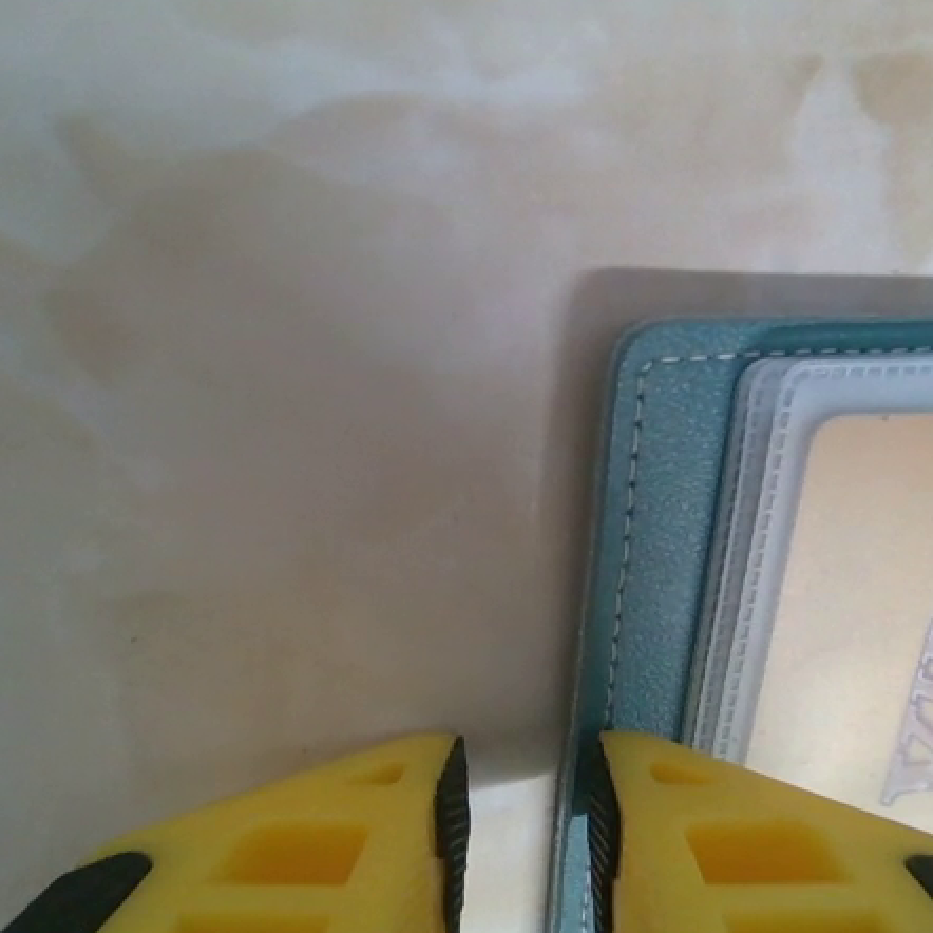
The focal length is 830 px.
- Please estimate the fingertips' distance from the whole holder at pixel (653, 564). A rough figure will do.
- Roughly 3 centimeters
